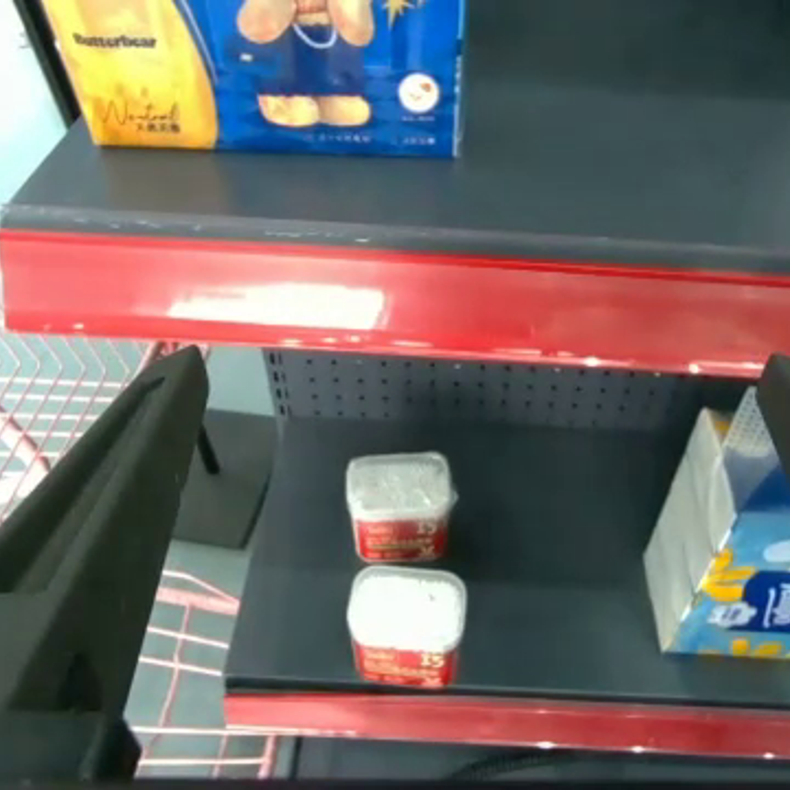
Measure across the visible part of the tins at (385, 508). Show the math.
Real size ~ 8.8 cm
Opposite edges: (347, 508), (453, 508)
Apparent size = 453 - 347 = 106 px
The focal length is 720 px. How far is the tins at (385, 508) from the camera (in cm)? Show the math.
Depth = focal length * real size / apparent size = 720 * 8.8 / 106 = 59.8 cm
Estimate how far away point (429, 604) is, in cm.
49.0
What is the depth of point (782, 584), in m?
0.506
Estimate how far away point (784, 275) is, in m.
0.273
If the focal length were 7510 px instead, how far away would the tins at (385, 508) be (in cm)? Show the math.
Depth = focal length * real size / apparent size = 7510 * 8.8 / 106 = 623.5 cm
